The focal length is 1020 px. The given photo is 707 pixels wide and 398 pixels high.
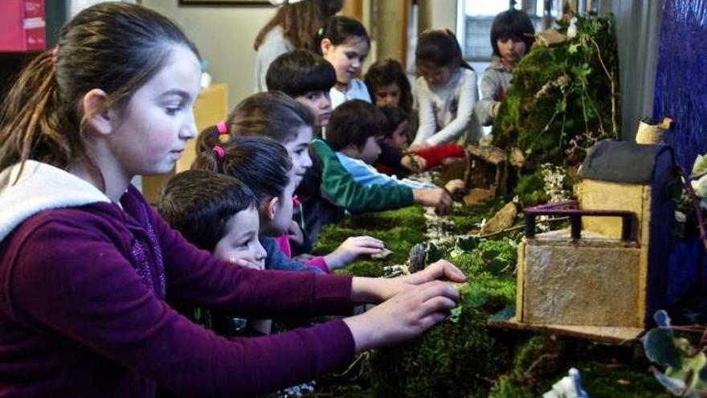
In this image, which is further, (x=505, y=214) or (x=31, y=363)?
(x=505, y=214)

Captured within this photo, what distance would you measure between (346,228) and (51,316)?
196cm

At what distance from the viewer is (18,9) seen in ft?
14.8

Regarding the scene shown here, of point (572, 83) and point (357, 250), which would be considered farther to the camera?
point (572, 83)

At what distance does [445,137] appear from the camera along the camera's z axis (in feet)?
18.2

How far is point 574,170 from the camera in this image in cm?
330

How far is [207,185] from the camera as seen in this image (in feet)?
7.57

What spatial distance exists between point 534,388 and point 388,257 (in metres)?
1.23

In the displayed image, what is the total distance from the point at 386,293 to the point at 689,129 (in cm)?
75

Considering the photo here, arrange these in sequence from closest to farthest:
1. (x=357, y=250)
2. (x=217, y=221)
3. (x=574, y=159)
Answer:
(x=217, y=221) < (x=357, y=250) < (x=574, y=159)

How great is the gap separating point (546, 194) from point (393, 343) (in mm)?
1587

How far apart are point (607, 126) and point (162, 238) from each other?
190 cm

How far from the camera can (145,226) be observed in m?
1.83

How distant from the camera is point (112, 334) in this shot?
149 cm

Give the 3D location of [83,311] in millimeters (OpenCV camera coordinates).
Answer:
(-392, 163, 1476)

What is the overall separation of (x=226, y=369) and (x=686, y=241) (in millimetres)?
839

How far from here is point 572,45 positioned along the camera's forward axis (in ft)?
11.7

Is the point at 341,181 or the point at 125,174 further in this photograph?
the point at 341,181

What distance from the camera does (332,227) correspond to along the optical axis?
342 cm

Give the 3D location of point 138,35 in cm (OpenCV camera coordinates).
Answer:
(-35, -26, 165)

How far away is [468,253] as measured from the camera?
2406mm

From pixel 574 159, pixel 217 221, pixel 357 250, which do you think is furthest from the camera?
pixel 574 159

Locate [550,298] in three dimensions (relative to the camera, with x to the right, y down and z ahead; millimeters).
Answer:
(325, 164, 1677)
